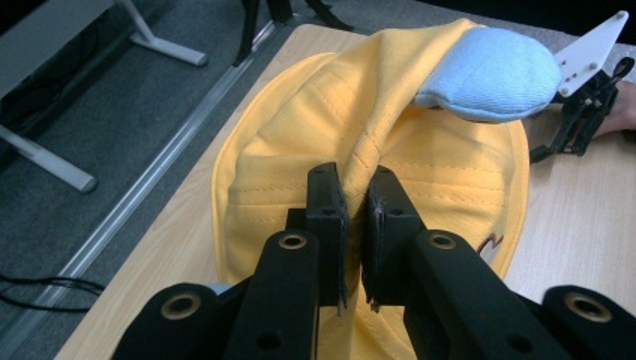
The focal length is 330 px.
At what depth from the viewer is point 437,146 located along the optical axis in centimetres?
13.2

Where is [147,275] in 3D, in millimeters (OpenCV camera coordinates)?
(-235, 131, 447)

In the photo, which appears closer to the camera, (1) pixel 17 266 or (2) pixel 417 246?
(2) pixel 417 246

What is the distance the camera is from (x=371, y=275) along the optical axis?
85 millimetres

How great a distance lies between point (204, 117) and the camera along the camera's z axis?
4.628 ft

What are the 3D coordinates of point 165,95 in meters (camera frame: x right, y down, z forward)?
(-0.709, -0.397, 1.509)

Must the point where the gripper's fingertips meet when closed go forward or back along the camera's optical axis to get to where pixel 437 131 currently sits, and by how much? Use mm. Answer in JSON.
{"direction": "forward", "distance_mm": 19}

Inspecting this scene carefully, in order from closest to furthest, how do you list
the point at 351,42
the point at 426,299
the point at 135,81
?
the point at 426,299 → the point at 351,42 → the point at 135,81

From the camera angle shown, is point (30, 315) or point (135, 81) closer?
point (30, 315)

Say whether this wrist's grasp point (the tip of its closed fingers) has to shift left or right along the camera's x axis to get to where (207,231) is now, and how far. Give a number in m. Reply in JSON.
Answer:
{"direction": "left", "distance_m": 0.167}

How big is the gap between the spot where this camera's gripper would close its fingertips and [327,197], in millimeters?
25

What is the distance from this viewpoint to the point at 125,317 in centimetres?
42.4

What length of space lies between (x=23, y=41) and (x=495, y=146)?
1.740 m

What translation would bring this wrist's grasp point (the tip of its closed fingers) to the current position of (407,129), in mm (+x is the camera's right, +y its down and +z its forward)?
(28, -29, 25)

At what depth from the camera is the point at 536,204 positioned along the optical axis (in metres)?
0.419

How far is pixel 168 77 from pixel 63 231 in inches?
31.79

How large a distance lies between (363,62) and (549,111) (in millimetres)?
468

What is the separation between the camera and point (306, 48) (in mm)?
622

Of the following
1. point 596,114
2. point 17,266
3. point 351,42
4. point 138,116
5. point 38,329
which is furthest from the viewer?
point 138,116

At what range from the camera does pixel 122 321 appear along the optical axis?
42.1cm

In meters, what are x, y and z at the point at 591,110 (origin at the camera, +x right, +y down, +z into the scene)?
(0.322, -0.083, 0.380)

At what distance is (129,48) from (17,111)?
0.607m

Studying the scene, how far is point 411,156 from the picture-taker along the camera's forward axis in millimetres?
135

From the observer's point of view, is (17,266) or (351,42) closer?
(351,42)

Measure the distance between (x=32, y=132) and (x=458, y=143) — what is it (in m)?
1.970

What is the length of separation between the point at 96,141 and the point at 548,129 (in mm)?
1628

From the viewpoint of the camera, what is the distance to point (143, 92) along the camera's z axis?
1.537 meters
